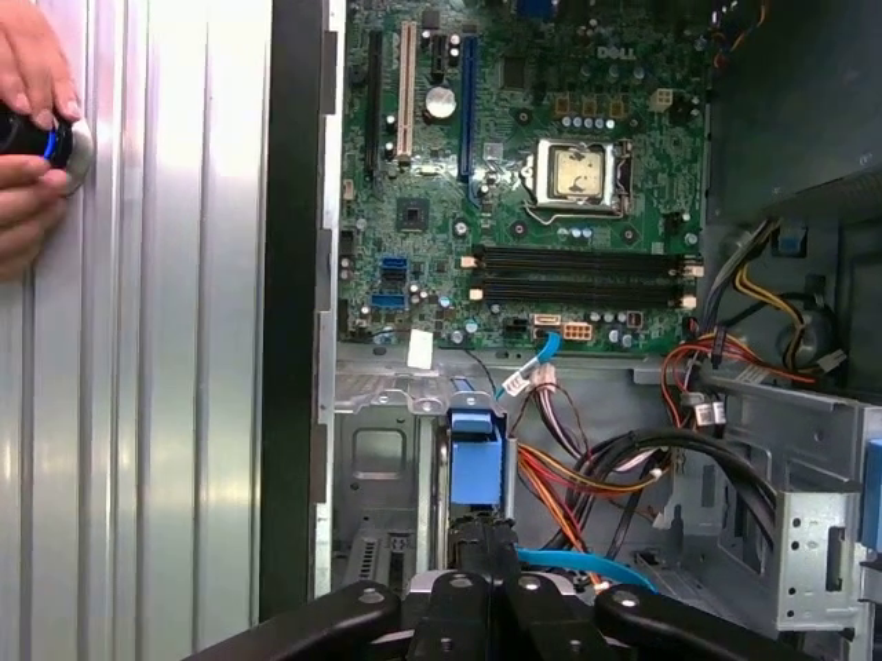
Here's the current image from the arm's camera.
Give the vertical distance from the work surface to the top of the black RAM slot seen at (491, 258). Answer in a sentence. Its top is 1.1in up.
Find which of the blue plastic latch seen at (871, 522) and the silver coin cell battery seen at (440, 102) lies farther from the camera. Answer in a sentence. The silver coin cell battery lies farther out.
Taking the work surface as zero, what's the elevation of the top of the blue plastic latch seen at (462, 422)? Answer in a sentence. Its top is 6.6in up.
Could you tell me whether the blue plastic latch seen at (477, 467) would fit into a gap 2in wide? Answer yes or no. Yes.
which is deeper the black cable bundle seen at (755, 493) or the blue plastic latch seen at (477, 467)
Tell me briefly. The black cable bundle, I'd say.
